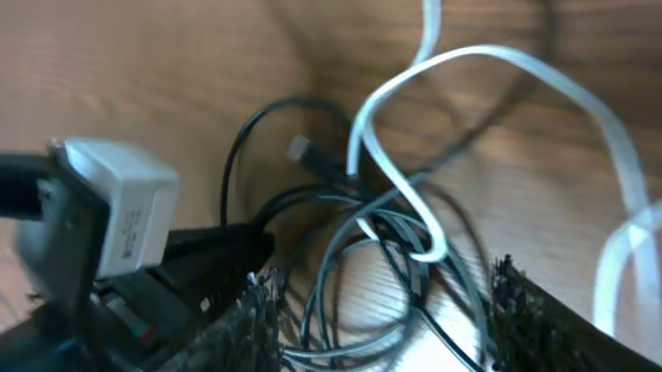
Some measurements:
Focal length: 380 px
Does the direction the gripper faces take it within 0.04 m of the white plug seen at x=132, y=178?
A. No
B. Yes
A
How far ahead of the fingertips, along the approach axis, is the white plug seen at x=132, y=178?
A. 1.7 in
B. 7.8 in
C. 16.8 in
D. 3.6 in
A
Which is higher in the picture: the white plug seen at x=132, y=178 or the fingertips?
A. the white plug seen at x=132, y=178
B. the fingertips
A
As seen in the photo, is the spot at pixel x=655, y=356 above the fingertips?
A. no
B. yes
A
